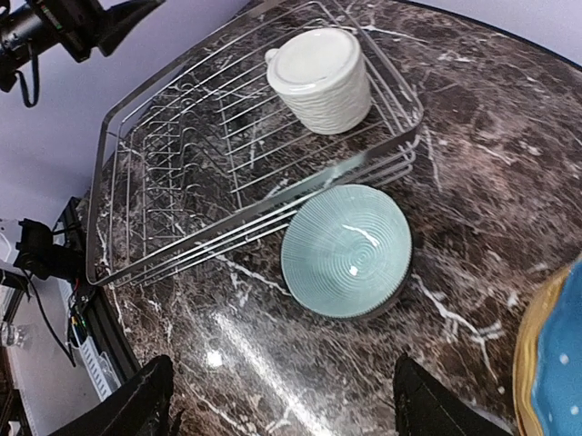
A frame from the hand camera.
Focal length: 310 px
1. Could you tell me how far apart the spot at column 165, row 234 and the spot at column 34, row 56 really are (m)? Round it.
0.31 metres
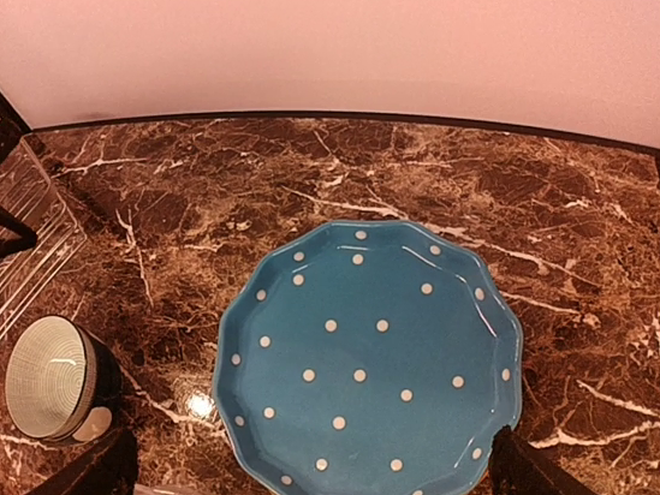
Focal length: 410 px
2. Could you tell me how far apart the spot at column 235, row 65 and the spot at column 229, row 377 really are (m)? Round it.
0.40 metres
